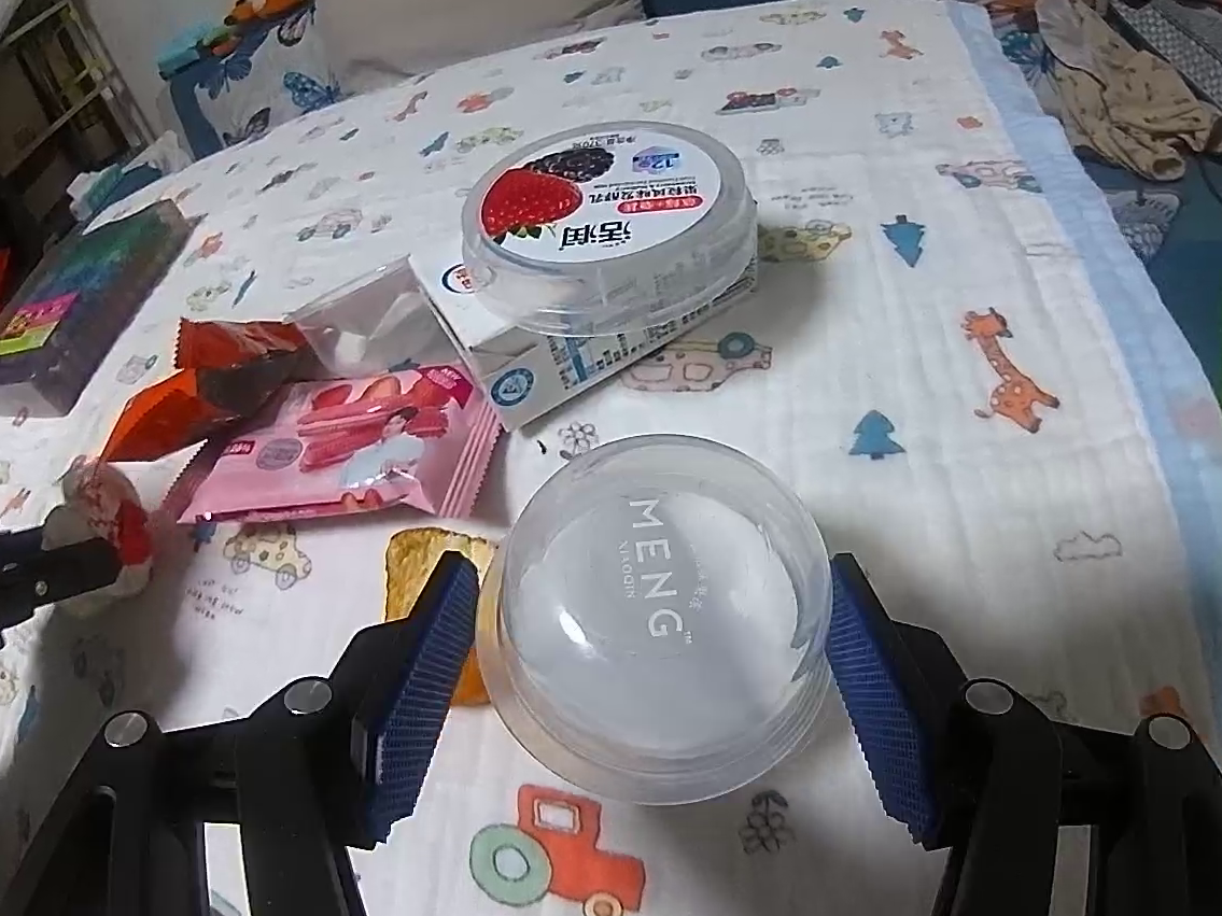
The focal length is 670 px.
Operator: Verify: width of the yoghurt tub > 5 cm? Write 1 for yes and 0 for no.
Robot: 1
Operator: Estimate how far the white carton at pixel (535, 369) lies from the paper at pixel (104, 520) in the physical scene. Use a full sentence.
Robot: In the real scene, the paper and the white carton are separated by 18.4 cm, point to point.
Operator: I want to know how far the yoghurt tub is from the camera. Use a full sentence.
Robot: Measured from the camera, the yoghurt tub is 18.0 cm away.
